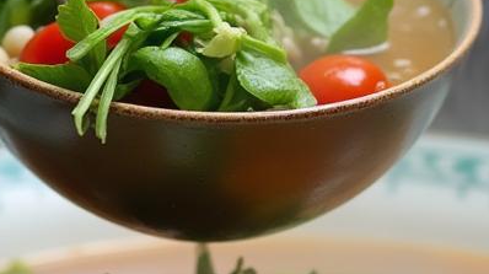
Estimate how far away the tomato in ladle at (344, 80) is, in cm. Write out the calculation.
Opposite edges: (306, 86), (381, 69)
Real size ≈ 1.8 cm
Size in the image = √((381 − 306)² + (86 − 69)²) = 77 px
Focal length ≈ 2740 px
Depth = focal length × real size ÷ size in the image = 2740 × 1.8 ÷ 77 = 64.1 cm
